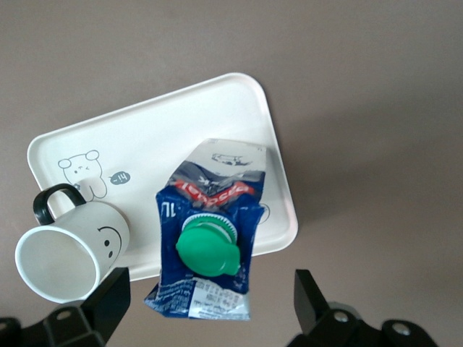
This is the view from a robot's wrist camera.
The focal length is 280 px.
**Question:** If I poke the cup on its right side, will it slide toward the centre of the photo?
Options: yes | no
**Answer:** no

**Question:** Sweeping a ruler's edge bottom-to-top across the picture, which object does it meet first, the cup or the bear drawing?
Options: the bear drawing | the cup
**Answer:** the cup

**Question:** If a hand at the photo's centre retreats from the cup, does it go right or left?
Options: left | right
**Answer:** right

